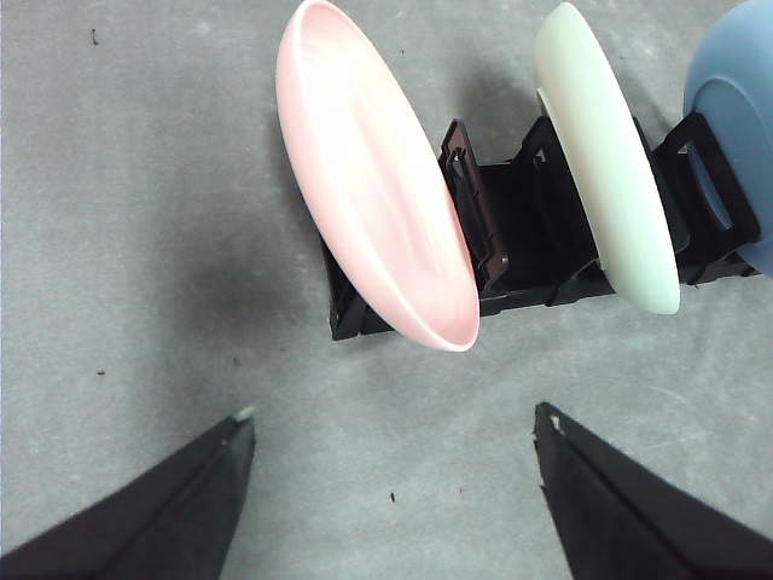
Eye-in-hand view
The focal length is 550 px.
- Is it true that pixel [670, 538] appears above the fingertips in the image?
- No.
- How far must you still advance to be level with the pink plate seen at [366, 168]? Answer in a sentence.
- In the pointing direction, the distance still to close between the jaws and the pink plate seen at [366, 168] is 0.238 meters.
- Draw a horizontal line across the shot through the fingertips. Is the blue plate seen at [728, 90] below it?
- No.
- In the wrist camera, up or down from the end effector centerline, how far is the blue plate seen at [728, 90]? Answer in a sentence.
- Relative to where the jaws point in the wrist view, the blue plate seen at [728, 90] is 0.068 meters up.
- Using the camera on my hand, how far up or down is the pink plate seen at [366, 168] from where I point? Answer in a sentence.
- In tool coordinates, the vertical delta from the gripper's pointing axis to the pink plate seen at [366, 168] is 0.023 meters up.
